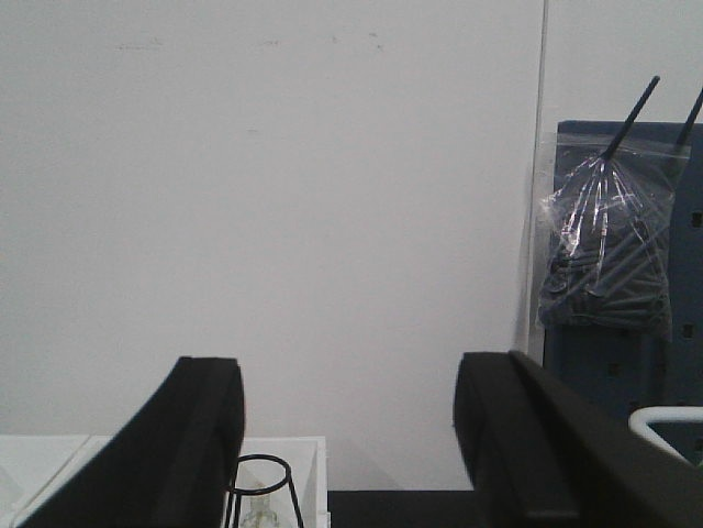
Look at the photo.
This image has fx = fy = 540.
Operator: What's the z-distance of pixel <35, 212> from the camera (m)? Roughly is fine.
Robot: It's about 0.76 m away.
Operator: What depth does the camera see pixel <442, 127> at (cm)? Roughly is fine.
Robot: I'd say 76 cm.
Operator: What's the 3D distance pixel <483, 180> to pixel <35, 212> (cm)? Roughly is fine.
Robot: That's roughly 63 cm.
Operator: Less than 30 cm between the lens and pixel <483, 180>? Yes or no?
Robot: No.
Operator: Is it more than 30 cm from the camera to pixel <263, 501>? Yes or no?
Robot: Yes.
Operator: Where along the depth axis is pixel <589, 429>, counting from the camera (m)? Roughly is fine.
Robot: Pixel <589, 429> sits about 0.08 m away.
